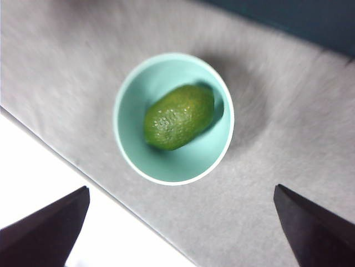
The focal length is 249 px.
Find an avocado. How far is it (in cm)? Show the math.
Location: (179, 116)
Opposite edges: (146, 140), (213, 92)
Apparent size = sqrt((213 - 146)**2 + (140 - 92)**2) = 82 px
Actual size ~ 8.3 cm
Depth = focal length * actual size / apparent size = 249 * 8.3 / 82 = 25.2 cm
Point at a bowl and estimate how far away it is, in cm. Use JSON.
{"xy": [119, 111], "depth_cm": 26.4}
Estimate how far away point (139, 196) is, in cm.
30.9
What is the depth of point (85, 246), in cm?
33.9
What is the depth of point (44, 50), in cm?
36.5
